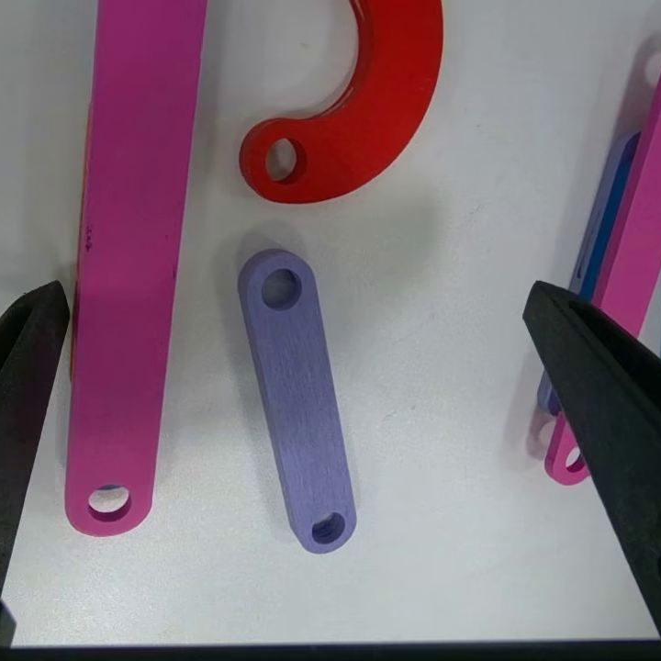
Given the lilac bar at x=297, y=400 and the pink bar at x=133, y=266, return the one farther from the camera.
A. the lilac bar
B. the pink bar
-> A. the lilac bar
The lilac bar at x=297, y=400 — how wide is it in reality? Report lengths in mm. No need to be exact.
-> 19 millimeters
